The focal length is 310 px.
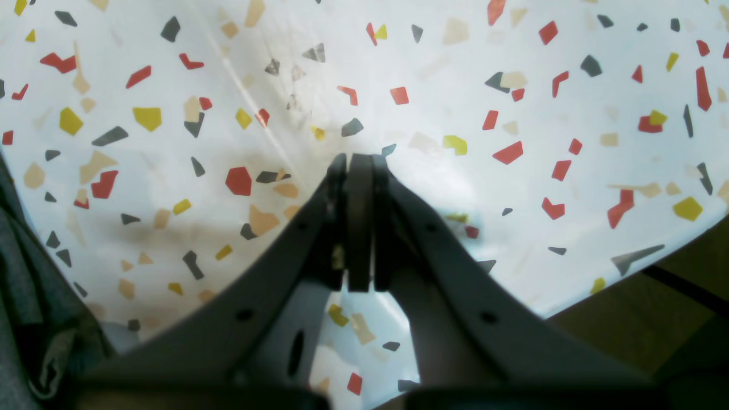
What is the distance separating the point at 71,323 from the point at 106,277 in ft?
0.104

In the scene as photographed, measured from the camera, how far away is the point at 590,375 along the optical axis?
4.6 centimetres

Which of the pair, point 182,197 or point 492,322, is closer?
point 492,322

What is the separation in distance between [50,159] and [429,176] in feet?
0.600

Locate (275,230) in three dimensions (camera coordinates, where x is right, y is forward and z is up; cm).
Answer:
(-4.4, 15.5, -1.2)

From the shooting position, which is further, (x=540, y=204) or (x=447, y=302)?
(x=540, y=204)

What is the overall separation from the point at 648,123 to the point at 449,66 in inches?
4.00

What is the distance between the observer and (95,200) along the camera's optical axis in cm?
15.1

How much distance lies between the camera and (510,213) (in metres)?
0.154

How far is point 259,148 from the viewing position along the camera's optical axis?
149 millimetres

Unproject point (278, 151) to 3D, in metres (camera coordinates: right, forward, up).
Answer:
(-0.041, 0.149, 0.026)

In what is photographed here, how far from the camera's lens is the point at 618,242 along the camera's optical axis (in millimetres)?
154

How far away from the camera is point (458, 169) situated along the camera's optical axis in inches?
5.96

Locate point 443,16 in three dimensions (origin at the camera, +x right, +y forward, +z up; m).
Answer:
(0.036, 0.142, 0.086)

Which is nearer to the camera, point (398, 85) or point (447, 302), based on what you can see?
point (447, 302)

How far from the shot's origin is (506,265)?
15.7cm

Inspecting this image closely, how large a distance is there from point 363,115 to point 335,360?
0.125m

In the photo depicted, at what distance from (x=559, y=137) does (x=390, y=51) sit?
3.56 inches

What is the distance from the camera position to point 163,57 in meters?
0.142

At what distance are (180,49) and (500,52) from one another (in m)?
0.147

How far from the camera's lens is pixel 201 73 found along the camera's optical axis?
0.471 feet
